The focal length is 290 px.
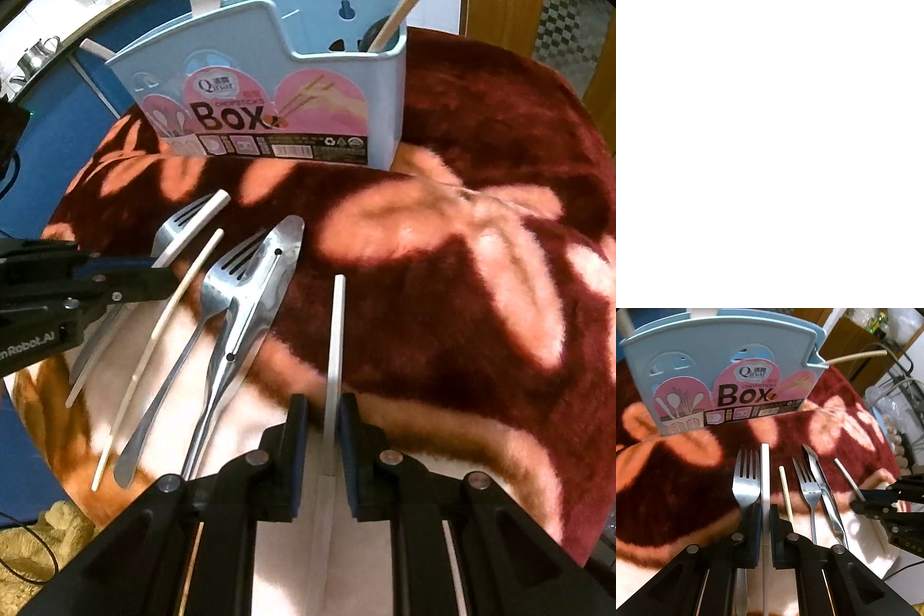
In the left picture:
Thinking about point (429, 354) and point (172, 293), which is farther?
point (172, 293)

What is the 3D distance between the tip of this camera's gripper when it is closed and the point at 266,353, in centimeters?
3.6

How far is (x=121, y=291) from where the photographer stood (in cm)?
12.4

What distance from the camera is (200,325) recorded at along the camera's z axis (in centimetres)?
14.1

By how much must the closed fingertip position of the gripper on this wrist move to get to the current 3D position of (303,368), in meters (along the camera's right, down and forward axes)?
(-0.008, -0.019, 0.000)

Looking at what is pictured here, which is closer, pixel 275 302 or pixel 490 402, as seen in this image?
pixel 490 402

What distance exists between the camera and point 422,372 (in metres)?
0.115

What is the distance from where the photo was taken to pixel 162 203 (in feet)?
0.604

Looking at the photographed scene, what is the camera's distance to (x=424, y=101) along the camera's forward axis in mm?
168

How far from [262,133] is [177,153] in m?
0.099

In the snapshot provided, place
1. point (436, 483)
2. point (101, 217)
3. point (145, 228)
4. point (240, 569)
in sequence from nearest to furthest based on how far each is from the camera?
point (240, 569) → point (436, 483) → point (145, 228) → point (101, 217)

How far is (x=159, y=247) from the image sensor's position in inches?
6.47

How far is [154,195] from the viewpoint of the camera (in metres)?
0.190

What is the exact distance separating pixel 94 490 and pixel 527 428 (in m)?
0.259

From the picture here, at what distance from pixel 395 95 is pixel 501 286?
0.371 feet

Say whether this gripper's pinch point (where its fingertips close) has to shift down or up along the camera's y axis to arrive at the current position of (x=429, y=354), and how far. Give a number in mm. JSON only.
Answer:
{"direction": "up", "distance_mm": 26}

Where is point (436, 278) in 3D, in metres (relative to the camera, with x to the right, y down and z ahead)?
(0.059, -0.014, 0.126)

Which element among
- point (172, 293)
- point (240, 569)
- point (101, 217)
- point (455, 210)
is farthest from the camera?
point (101, 217)

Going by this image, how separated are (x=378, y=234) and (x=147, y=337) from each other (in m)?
0.141

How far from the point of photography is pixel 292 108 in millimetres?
133

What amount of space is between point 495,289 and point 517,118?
164 mm

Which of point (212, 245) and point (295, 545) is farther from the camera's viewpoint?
point (212, 245)

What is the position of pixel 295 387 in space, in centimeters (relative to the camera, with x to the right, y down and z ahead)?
(-0.6, 3.5, 12.4)

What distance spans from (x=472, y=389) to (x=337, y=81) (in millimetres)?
156

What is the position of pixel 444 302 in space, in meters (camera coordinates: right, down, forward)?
(0.061, -0.003, 0.122)

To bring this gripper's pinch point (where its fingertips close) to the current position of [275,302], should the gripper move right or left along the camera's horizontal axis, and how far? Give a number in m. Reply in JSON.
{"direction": "left", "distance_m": 0.022}

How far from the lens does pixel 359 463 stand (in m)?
0.076
